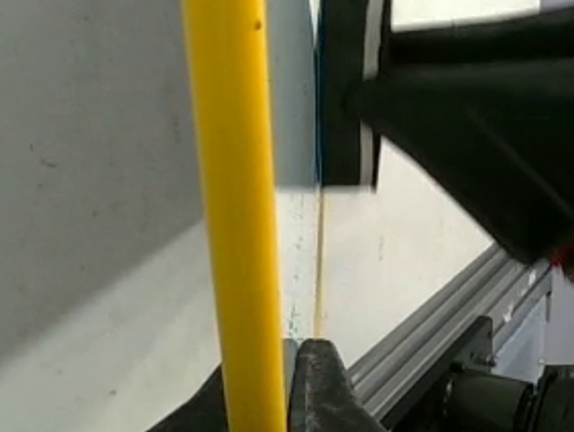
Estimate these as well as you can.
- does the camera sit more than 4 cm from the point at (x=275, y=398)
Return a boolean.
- True
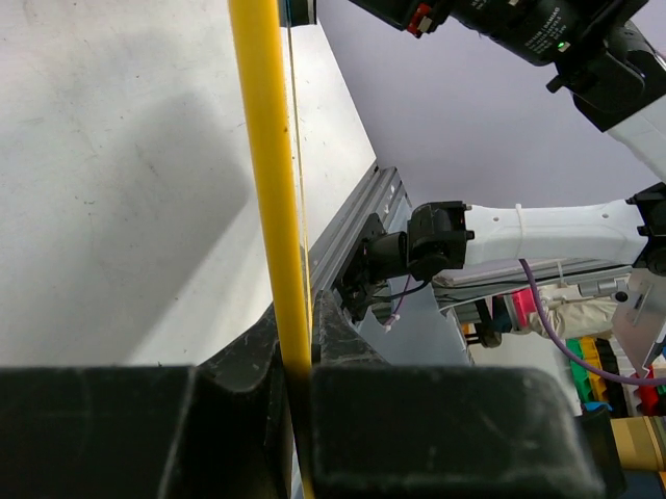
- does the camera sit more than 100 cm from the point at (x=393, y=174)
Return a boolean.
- False
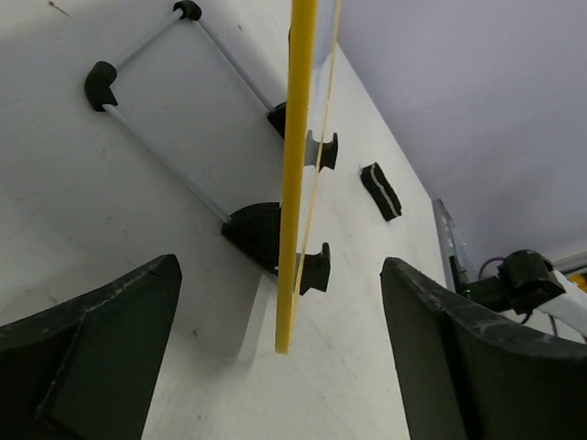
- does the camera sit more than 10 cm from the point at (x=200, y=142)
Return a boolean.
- True
